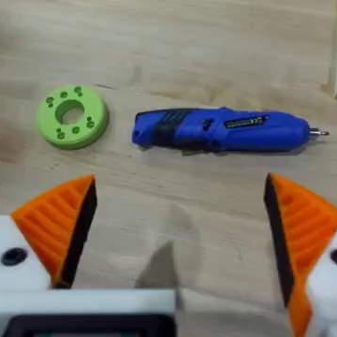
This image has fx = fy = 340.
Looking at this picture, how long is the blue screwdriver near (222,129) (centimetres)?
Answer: 22.7 centimeters.
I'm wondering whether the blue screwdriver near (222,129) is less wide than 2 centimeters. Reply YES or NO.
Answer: NO.
